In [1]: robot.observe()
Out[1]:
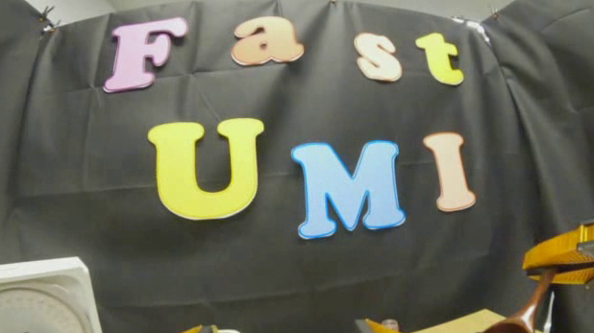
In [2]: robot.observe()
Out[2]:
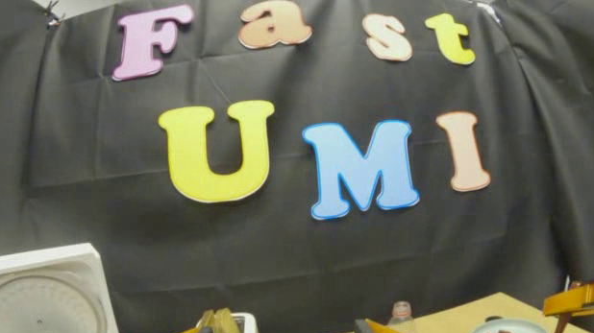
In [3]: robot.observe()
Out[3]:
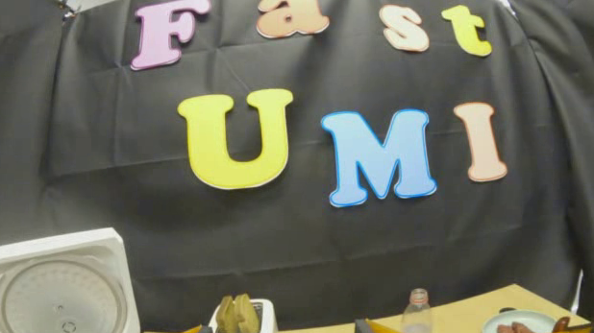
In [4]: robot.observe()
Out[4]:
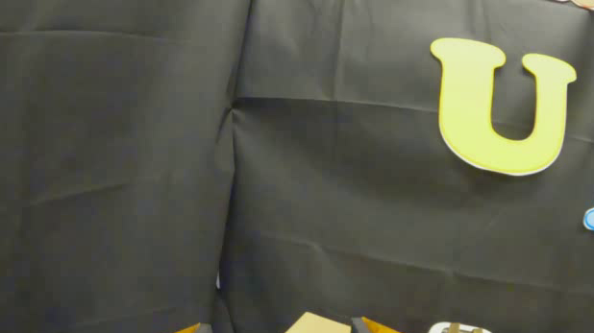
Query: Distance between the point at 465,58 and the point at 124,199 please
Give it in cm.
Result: 85.1cm
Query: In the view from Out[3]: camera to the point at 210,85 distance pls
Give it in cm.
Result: 92.1cm
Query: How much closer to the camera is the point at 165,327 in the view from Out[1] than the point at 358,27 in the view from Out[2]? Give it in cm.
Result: 25.3cm
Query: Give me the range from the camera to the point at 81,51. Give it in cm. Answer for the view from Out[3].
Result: 88.7cm
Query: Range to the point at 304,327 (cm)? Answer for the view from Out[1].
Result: 83.2cm
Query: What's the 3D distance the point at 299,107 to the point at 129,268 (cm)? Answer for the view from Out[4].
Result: 62.3cm
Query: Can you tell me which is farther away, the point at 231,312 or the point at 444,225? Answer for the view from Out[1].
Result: the point at 444,225
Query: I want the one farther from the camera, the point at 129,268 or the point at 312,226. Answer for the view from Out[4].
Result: the point at 312,226
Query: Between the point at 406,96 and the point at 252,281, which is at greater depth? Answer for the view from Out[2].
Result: the point at 406,96
